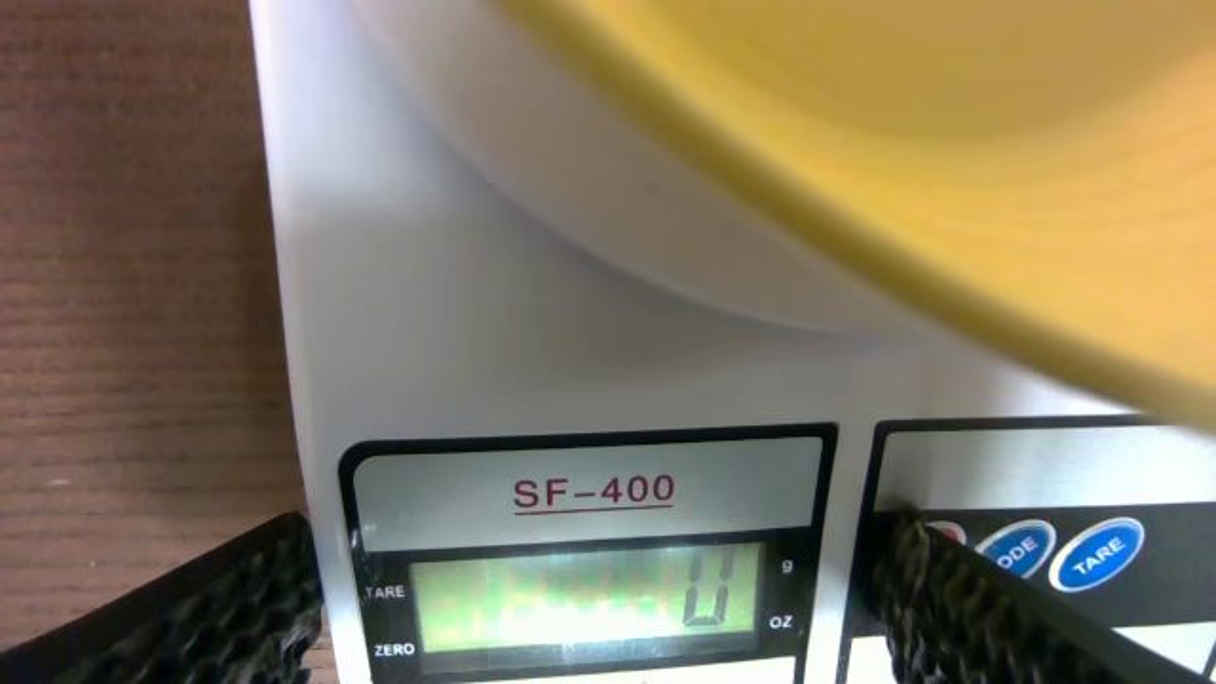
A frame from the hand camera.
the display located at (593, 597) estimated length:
5.0 centimeters
